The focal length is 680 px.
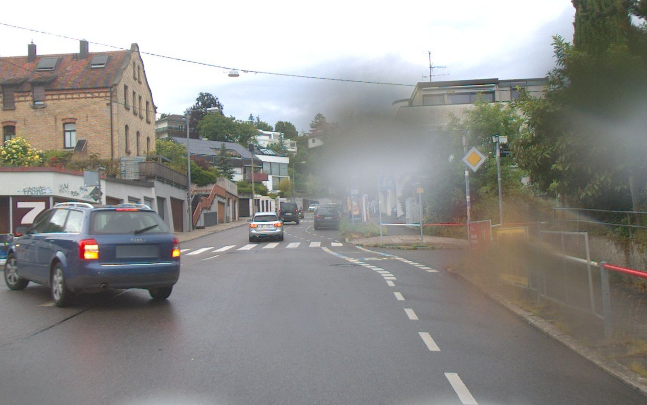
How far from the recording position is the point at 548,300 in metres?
10.0

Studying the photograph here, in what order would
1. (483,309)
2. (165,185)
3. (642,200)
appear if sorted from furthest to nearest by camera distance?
(165,185), (642,200), (483,309)

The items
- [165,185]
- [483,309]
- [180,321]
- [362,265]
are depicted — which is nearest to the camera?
[180,321]

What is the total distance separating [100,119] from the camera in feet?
168

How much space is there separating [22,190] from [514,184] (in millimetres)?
22511

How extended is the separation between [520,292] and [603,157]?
311 cm

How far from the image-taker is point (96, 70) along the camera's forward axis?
54118 millimetres

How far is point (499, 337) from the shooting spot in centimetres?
813

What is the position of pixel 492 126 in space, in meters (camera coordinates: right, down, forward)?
(8.56, -3.70, 34.94)

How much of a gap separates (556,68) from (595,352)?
8.13 metres

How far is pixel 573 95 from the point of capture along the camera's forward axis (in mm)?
13447

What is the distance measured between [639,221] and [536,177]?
298cm

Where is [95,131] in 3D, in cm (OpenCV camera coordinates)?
(-1716, -507, 5107)

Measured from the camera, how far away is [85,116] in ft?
168

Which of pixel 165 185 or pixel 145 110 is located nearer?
pixel 165 185

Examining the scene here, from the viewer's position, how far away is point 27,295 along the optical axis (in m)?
11.3

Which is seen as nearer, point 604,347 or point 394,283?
point 604,347

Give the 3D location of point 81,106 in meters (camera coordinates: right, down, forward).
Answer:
(-18.29, -6.87, 51.17)

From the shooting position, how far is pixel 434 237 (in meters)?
32.7

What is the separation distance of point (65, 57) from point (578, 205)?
5101 cm

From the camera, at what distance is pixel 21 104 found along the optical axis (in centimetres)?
5129

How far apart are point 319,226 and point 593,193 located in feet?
115

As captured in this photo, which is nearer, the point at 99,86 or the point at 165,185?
the point at 165,185
